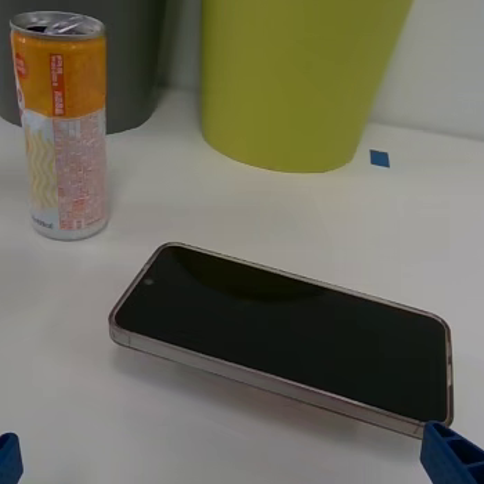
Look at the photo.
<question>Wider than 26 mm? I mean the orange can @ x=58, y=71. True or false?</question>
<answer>true</answer>
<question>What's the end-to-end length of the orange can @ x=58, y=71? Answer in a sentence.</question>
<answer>At full length, the orange can @ x=58, y=71 measures close to 13.7 cm.</answer>
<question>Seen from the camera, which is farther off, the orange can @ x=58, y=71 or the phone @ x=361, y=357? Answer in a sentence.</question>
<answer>Of the orange can @ x=58, y=71 and the phone @ x=361, y=357, the one sitting further away is the orange can.</answer>
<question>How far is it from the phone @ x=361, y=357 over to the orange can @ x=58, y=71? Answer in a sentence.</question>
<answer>Taking depth into account, the phone @ x=361, y=357 and the orange can @ x=58, y=71 are 22.2 cm apart.</answer>
